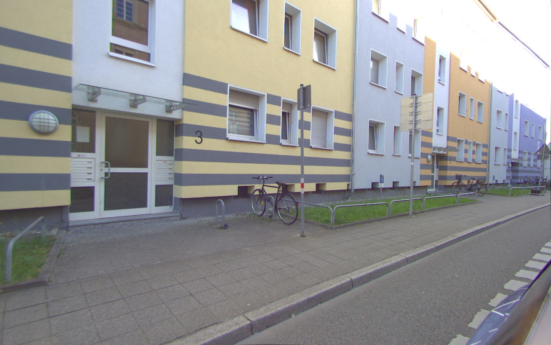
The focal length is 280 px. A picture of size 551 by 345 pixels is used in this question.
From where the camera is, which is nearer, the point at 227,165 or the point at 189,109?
the point at 189,109

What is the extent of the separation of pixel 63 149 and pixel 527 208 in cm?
1490

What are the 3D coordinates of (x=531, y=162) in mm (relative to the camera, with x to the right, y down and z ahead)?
(24195, -646, 26526)

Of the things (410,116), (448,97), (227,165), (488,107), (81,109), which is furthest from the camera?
(488,107)

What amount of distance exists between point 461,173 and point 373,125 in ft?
23.7

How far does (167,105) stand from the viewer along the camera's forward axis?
6317 mm

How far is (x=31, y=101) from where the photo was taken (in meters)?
4.75

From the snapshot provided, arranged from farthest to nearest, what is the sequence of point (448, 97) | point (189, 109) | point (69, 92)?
1. point (448, 97)
2. point (189, 109)
3. point (69, 92)

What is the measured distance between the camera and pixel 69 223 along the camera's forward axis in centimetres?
526

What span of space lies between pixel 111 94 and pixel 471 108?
67.8ft

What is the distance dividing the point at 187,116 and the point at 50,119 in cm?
253

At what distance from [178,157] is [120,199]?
149cm

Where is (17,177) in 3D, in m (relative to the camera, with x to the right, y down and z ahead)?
(-4.15, 0.13, 4.66)

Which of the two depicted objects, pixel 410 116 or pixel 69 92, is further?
pixel 410 116

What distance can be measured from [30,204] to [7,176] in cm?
54

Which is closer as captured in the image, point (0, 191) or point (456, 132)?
point (0, 191)

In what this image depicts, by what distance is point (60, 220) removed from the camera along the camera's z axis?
5.19m

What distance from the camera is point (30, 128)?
15.7ft

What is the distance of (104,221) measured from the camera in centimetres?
562

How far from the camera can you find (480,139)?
19.6 m

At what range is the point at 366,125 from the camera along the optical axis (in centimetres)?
1144

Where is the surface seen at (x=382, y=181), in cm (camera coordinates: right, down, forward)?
(441, 48, 1138)

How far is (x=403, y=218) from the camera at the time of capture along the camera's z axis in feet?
25.7
